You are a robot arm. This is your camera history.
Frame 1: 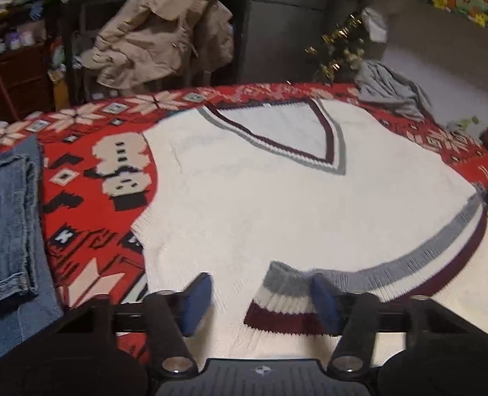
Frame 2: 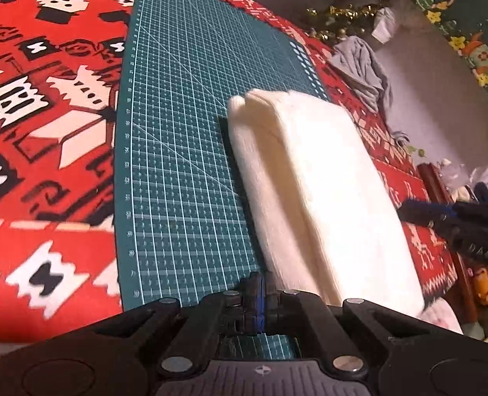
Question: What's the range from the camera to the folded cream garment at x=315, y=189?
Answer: around 0.167 m

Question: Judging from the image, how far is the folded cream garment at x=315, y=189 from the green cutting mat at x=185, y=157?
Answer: around 0.084 m

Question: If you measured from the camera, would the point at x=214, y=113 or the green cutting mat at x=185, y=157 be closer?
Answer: the green cutting mat at x=185, y=157

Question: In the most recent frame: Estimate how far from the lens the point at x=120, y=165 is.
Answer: around 0.153 m

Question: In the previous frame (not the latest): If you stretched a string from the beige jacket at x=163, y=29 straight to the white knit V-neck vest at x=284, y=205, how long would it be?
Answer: around 0.901 m

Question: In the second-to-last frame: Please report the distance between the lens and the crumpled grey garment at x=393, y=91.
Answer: around 0.542 m

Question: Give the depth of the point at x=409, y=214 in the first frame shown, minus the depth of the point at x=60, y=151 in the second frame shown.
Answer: 0.131 m

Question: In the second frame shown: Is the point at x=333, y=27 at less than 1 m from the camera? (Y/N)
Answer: N

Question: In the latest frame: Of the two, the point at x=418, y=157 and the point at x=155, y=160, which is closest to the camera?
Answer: the point at x=155, y=160

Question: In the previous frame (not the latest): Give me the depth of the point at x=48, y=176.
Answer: around 0.268 m

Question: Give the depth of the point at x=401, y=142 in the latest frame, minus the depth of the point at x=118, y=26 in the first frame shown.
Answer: -0.336 m

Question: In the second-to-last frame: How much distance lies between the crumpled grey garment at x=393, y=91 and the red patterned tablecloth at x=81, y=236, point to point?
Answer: around 0.622 m

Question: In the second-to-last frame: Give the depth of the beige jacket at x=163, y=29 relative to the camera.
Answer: around 0.858 m

